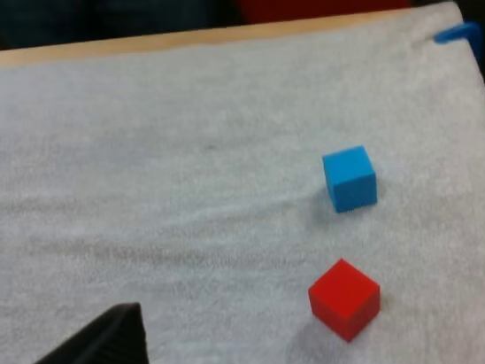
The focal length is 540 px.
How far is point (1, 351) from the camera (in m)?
0.46
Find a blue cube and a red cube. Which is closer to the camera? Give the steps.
Blue cube: pixel (349, 170), depth: about 48.2 cm
Red cube: pixel (345, 296), depth: about 40.7 cm
Compare the depths: 40.7 < 48.2
Answer: red cube
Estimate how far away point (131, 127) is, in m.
0.62
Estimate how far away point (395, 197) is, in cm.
50.6
